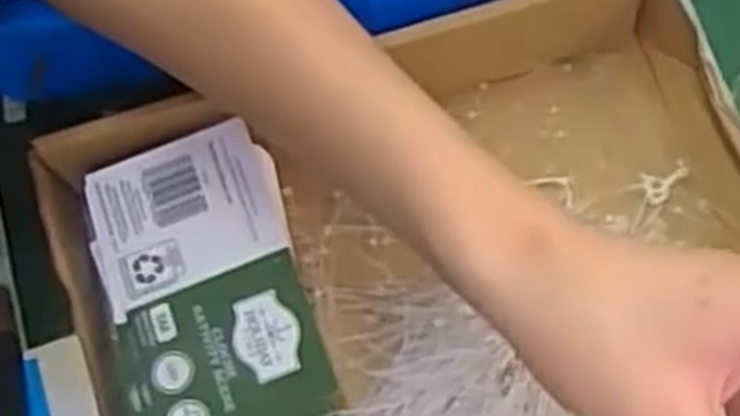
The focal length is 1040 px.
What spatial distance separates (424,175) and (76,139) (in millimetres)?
189

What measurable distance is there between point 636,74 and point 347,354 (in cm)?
18.6

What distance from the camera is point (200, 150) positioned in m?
0.442

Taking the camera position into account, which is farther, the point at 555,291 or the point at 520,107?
the point at 520,107

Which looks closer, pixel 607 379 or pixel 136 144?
pixel 607 379

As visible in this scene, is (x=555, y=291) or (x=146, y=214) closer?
(x=555, y=291)

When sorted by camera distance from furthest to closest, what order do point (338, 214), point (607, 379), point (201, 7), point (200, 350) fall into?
1. point (338, 214)
2. point (200, 350)
3. point (201, 7)
4. point (607, 379)

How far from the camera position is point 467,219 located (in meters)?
0.307

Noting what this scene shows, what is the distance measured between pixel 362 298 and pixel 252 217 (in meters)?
0.062

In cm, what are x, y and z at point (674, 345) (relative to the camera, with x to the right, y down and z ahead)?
(8.5, 3.8, 28.2)

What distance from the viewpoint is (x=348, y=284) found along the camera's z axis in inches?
17.98

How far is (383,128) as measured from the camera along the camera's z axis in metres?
0.318

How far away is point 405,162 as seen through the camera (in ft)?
1.028

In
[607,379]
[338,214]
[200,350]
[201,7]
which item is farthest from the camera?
[338,214]

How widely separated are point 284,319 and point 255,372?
23mm

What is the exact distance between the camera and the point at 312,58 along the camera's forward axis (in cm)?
32.8

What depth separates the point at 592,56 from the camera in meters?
0.485

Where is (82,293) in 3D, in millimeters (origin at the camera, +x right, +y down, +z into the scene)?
(-115, 35, 427)

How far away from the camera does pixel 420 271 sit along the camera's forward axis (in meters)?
0.449

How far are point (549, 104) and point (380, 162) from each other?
18.3 cm

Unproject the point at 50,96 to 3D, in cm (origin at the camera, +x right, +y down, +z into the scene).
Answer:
(-14.8, -5.1, 50.2)

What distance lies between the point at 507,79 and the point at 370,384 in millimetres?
159

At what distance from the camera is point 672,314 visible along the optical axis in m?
0.284
